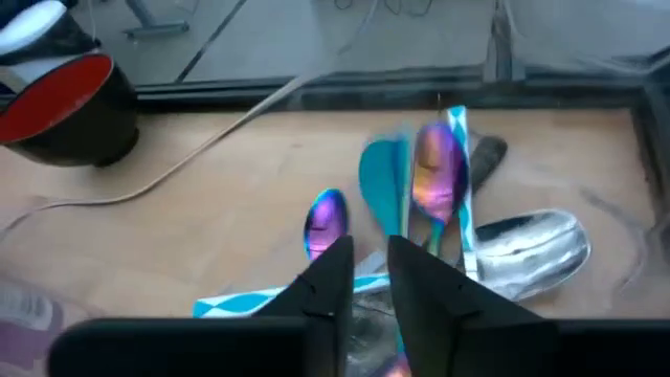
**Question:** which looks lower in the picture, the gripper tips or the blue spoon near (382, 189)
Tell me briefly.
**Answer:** The gripper tips are lower in the picture.

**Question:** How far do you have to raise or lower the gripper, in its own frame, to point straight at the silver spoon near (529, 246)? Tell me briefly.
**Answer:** Go 0.031 metres down.

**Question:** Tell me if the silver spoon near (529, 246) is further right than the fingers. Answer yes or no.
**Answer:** Yes

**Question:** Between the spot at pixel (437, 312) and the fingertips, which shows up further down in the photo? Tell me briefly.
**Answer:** In the photo, the spot at pixel (437, 312) appears further down.

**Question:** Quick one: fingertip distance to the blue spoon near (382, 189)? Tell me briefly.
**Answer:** The gap is 0.070 metres.

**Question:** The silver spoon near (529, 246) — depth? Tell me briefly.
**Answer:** 0.171 metres from the camera.

